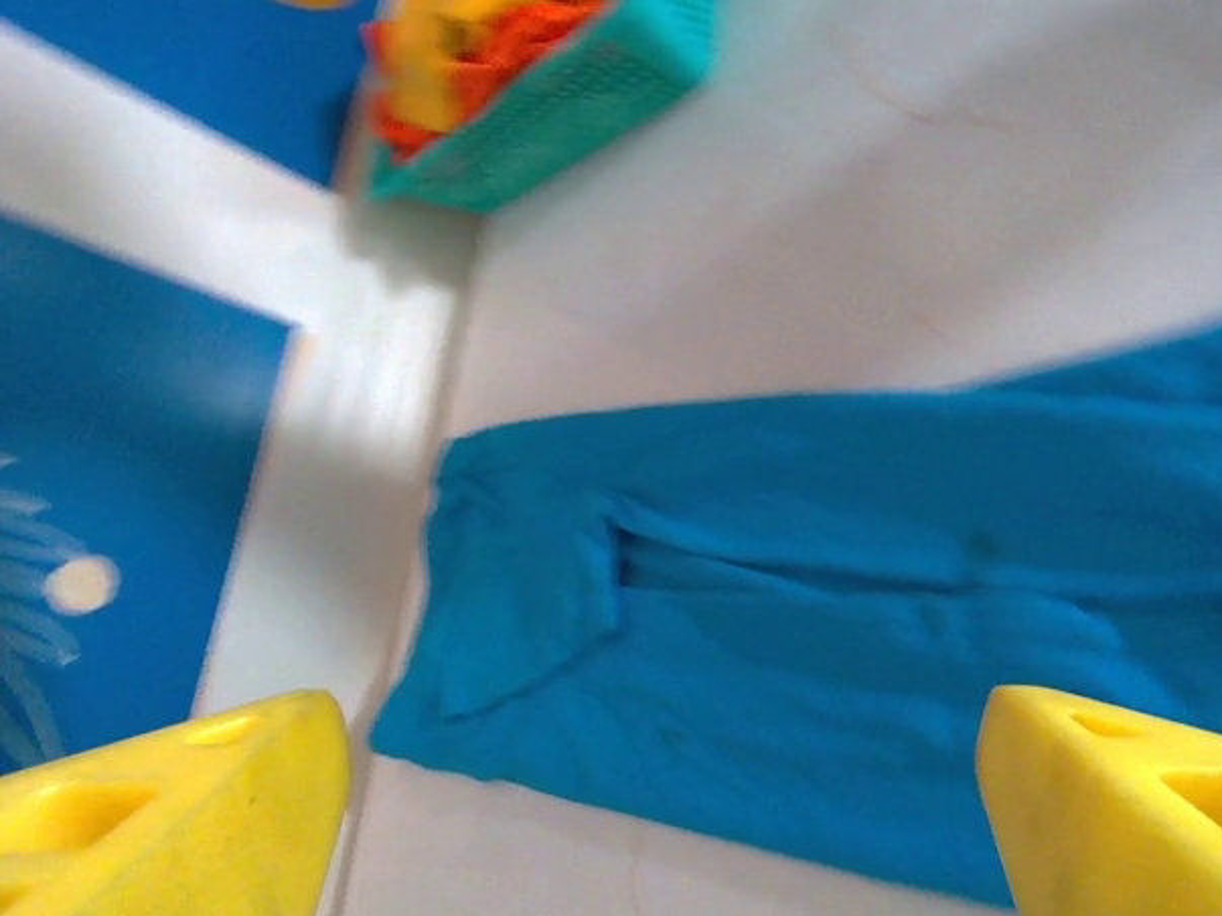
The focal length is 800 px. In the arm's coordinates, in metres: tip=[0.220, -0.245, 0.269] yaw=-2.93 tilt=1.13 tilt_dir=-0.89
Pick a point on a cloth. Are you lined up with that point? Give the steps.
Cloth: pixel (736, 621)
Where the gripper would land, going straight down: (1216, 805)
Error right in the image ≈ -0.181 m
Error up in the image ≈ 0.092 m
Image right, in the arm's axes = (cos(yaw), sin(yaw)) = (cos(-2.93), sin(-2.93)) = (-0.978, -0.210)
Image up, in the arm's axes = (-sin(yaw), cos(yaw)) = (0.210, -0.978)
Move = error right × image right + error up × image up = -0.181 × (-0.978, -0.210) + 0.092 × (0.210, -0.978) = (0.196, -0.052) m
Target = tip + move = (0.220, -0.245) + (0.196, -0.052) = (0.416, -0.297) m
Distance to move = √(0.196² + (-0.052)²) = 0.203 m
Lined up (within 0.02 m)? 0.203 ≥ 0.02, so no
